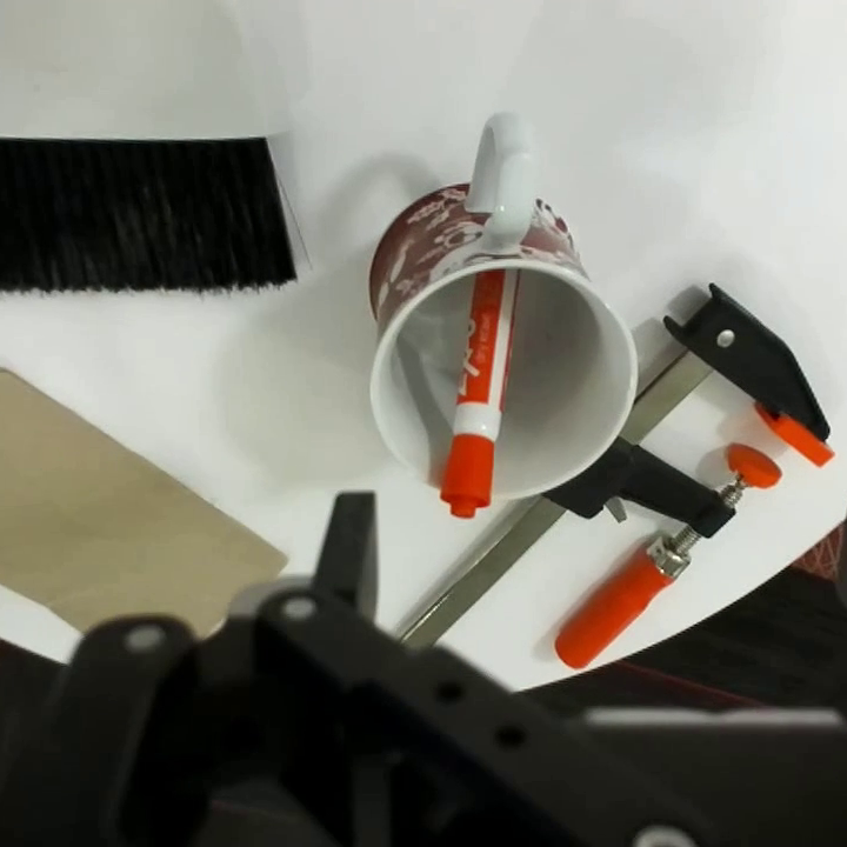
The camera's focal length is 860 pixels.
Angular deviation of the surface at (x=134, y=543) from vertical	89 deg
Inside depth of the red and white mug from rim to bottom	9.1 centimetres
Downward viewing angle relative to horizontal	57 deg
